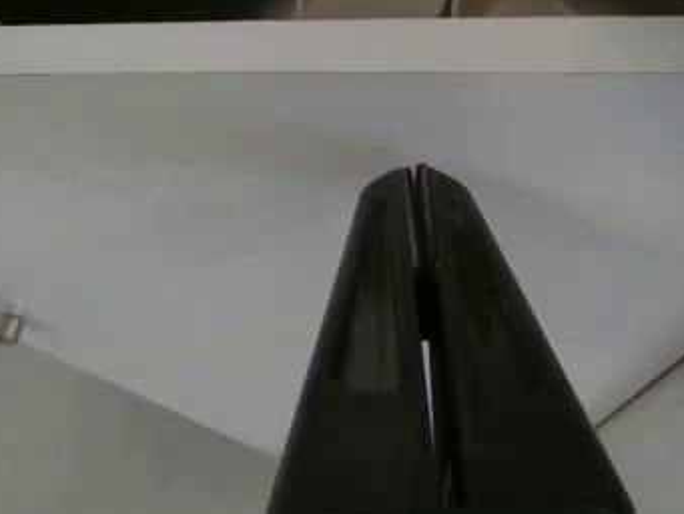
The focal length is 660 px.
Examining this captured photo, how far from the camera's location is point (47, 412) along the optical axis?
1025mm

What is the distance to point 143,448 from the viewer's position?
3.205 feet

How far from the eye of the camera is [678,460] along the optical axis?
838 millimetres

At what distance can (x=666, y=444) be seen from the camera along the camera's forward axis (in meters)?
0.84

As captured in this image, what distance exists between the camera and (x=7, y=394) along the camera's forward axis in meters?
1.05

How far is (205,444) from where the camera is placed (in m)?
0.96

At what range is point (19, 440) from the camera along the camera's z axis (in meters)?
1.02
